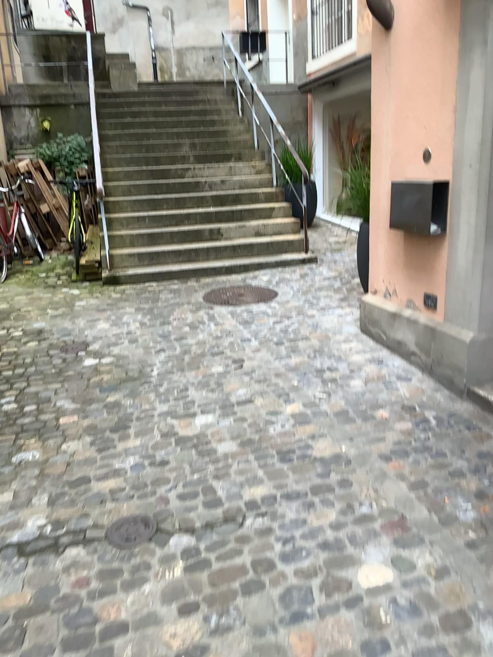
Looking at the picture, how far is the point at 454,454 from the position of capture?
8.26 feet

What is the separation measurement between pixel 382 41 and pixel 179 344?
7.85 ft

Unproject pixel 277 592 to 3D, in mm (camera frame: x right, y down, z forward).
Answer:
(106, 901, 1812)

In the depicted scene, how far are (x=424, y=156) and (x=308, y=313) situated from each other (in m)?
1.76

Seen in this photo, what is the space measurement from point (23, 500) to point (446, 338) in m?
2.29

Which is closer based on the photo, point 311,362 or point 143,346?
point 311,362

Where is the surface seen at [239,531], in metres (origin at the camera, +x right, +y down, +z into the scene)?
(-0.03, 0.81, 2.10)

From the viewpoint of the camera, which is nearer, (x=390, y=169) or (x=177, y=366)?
(x=390, y=169)

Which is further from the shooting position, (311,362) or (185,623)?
(311,362)

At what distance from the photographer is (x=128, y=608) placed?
178 centimetres

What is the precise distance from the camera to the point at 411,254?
11.0 ft

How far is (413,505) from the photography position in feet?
7.18

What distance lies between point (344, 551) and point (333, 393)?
125 cm

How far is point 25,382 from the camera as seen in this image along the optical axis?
348 centimetres

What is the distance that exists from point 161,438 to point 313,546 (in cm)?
103

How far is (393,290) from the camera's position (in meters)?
3.59

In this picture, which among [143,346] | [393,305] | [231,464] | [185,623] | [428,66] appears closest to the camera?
[185,623]

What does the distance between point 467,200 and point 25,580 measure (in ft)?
8.56

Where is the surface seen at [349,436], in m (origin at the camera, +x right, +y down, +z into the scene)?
(0.51, 0.57, 2.70)

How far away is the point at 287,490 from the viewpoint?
7.60 feet

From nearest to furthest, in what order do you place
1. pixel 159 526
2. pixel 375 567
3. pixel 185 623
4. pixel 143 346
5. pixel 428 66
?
pixel 185 623, pixel 375 567, pixel 159 526, pixel 428 66, pixel 143 346

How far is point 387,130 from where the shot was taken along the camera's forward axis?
11.1 ft

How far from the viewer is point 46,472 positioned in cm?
255
